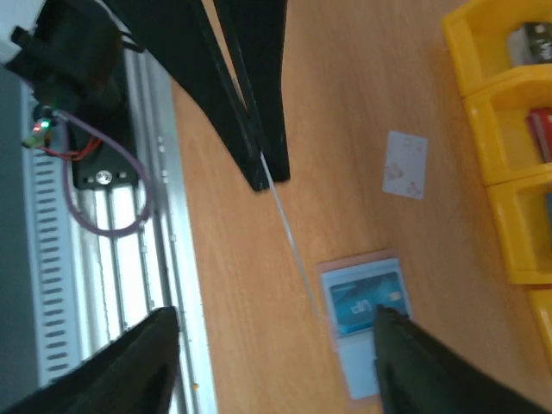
the thin credit card near (357, 297) L-R distance from jaws (mm):
right by 93
